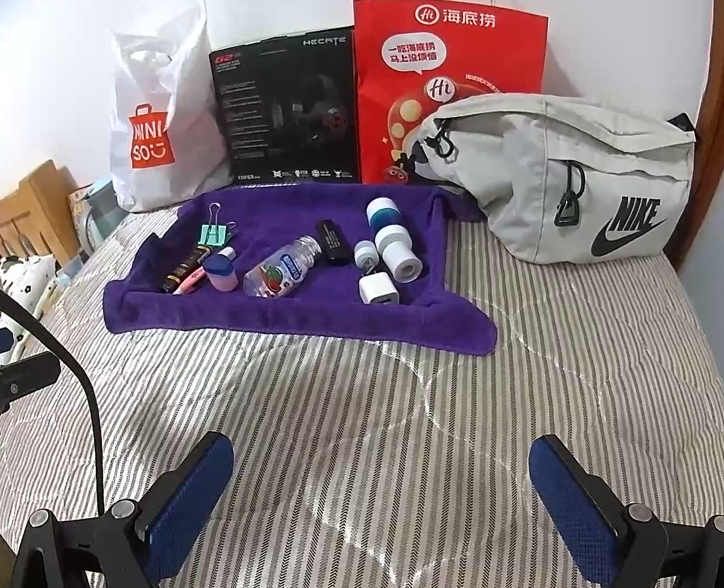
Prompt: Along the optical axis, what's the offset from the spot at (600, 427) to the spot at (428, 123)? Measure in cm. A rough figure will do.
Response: The spot at (428, 123) is farther by 15 centimetres.

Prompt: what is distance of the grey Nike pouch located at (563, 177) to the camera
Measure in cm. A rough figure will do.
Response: I'd say 28 centimetres.

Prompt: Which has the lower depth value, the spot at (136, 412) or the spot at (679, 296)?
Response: Closer: the spot at (136, 412)

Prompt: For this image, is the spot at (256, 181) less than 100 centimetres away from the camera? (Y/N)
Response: Y

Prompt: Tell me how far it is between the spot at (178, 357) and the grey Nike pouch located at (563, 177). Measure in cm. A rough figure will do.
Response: 40 centimetres

